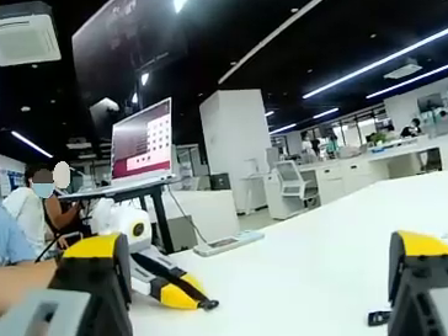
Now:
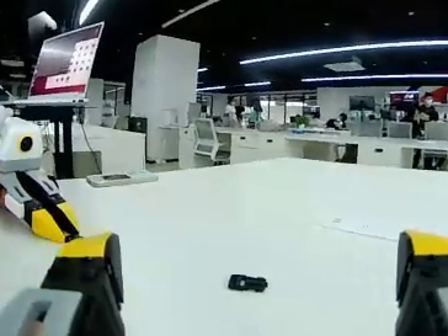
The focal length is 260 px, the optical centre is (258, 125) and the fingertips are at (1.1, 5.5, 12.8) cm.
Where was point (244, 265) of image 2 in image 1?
[373, 300]
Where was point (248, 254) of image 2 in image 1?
[370, 288]
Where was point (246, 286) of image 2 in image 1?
[383, 320]
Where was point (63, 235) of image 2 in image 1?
[195, 303]
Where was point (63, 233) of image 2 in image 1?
[195, 301]
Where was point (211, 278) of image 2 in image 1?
[347, 320]
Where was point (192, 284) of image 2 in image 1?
[333, 330]
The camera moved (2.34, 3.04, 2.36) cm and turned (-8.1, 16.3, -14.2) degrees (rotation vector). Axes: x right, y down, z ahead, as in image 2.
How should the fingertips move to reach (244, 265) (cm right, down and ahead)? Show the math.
Match in image 1: (373, 300)
Lens distortion: too large to triangulate
Depth by eye ≈ 23.2 cm
Right of the camera ≈ -1.4 cm
Down from the camera ≈ 14.0 cm
From the fingertips = (right, down, depth) − fingertips = (-1.4, 14.0, 23.2) − (1.1, 5.5, 12.8) = (-2.5, 8.5, 10.4) cm
Is that point where the fingertips would close? no
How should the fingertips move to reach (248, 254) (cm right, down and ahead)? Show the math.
Match in image 1: (370, 288)
Lens distortion: too large to triangulate
Depth by eye ≈ 25.5 cm
Right of the camera ≈ -1.1 cm
Down from the camera ≈ 13.9 cm
From the fingertips = (right, down, depth) − fingertips = (-1.1, 13.9, 25.5) − (1.1, 5.5, 12.8) = (-2.2, 8.4, 12.7) cm
Is that point where the fingertips would close? no
